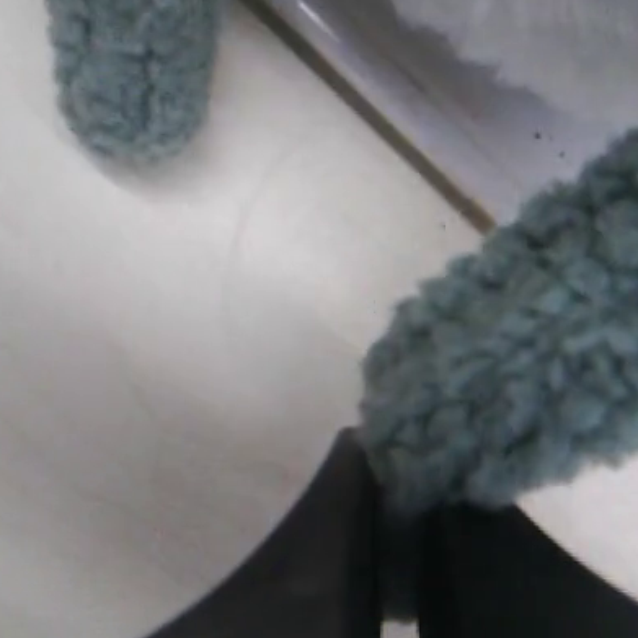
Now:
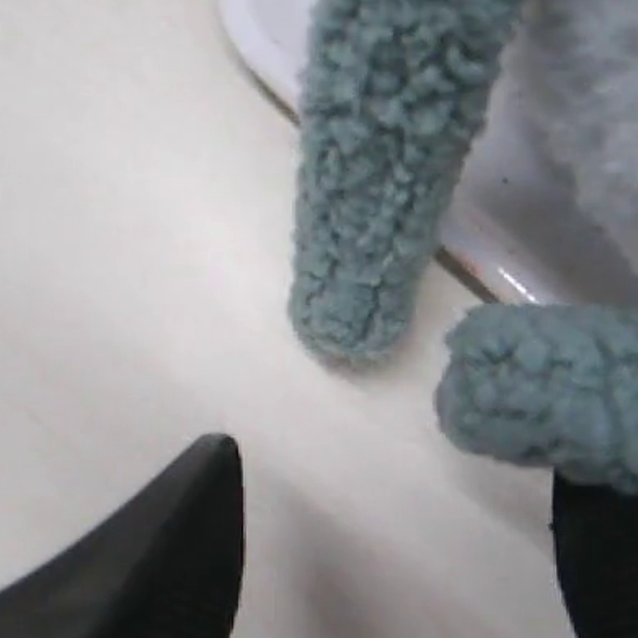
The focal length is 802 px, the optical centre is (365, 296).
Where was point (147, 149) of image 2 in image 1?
out of view
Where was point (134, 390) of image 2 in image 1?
out of view
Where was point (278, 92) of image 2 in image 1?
out of view
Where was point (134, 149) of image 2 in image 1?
out of view
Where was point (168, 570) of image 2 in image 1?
on the gripper
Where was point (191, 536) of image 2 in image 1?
on the gripper
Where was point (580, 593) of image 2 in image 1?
on the gripper
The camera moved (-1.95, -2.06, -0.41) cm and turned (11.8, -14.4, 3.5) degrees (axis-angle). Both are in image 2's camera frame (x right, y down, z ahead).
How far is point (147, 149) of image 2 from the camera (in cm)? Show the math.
Match in image 1: out of view, so can't triangulate
Depth by eye ≈ 18.7 cm
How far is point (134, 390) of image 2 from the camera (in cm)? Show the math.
Match in image 1: out of view, so can't triangulate
Depth by eye ≈ 17.4 cm
